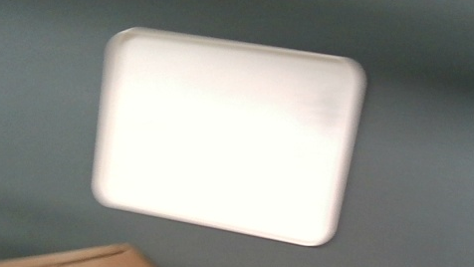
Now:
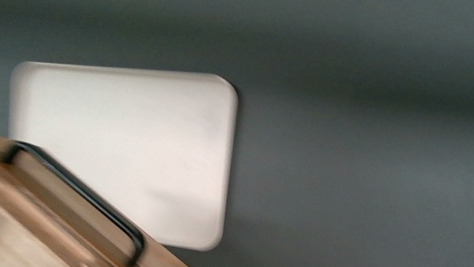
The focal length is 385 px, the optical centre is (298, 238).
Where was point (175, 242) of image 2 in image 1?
[275, 236]
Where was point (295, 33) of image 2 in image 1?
[434, 17]
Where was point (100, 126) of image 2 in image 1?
[203, 103]
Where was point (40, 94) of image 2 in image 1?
[138, 63]
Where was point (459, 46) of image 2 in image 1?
out of view
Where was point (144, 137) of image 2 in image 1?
[254, 119]
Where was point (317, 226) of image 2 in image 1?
[437, 229]
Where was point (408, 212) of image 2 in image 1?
out of view
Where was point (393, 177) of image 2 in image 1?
out of view
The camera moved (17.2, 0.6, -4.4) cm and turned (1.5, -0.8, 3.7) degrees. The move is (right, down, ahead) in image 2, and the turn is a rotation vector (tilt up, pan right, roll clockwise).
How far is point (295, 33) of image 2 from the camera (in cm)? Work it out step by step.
Match in image 1: (434, 17)
Lens distortion: small
Corrected for the turn = (434, 17) rotated by (-1.5, 0.8, -3.7) degrees = (424, 21)
Parallax in x = 424 − 295 = 129 px
Pixels from centre = 424 − 298 = 126 px
Depth = (focal length × move right − pixels from centre × move ahead) ÷ parallax = (385 × 17.2 − 126 × (-4.4)) ÷ 129 = (6622 − (-554.4)) ÷ 129 = 7176.4 ÷ 129 = 55.6 cm
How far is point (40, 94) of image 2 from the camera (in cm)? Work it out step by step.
Match in image 1: (138, 63)
Lens distortion: small
Corrected for the turn = (138, 63) rotated by (-1.5, 0.8, -3.7) degrees = (136, 86)
Parallax in x = 136 − 40 = 96 px
Pixels from centre = 136 − 298 = -162 px
Depth = (focal length × move right − pixels from centre × move ahead) ÷ parallax = (385 × 17.2 − (-162) × (-4.4)) ÷ 96 = (6622 − 712.8) ÷ 96 = 5909.2 ÷ 96 = 61.6 cm
